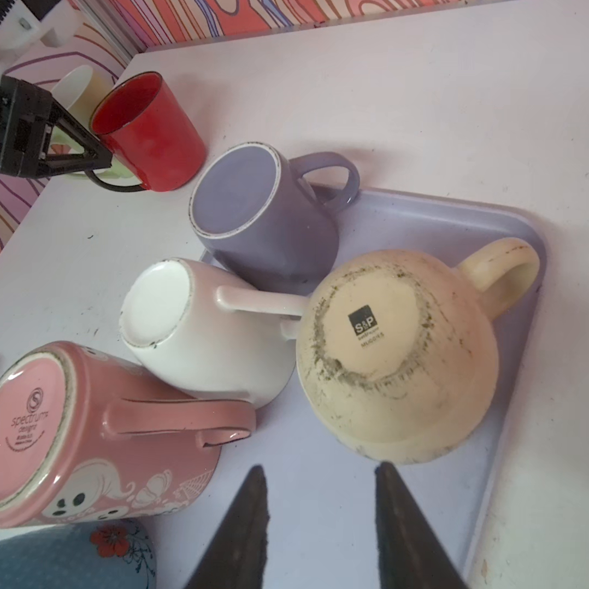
Sideways bump of the blue mug at x=71, y=563 with the gripper: leading edge is left or right, camera view?
A: left B: right
Answer: A
To get rid of the pink mug at x=89, y=445 with a single half-width crop, which side should I cut away, left or right?
A: right B: left
Answer: B
If the purple mug at x=260, y=222 slid steadily rightward across the picture while the blue mug at x=71, y=563 stayed put, would their side-to-side gap shrink at first?
A: yes B: no
Answer: B
Is the pink mug at x=89, y=445 more or less of a hazard to an arm working on the left side of the view than to one on the right?
A: more B: less
Answer: A
